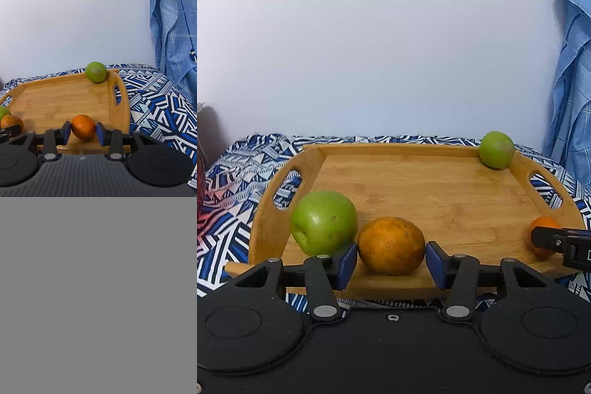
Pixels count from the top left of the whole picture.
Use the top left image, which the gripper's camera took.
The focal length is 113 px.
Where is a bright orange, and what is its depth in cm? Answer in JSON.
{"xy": [83, 126], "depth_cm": 13.7}
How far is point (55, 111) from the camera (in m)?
0.251
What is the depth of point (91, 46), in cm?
46.5
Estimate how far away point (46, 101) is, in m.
0.289
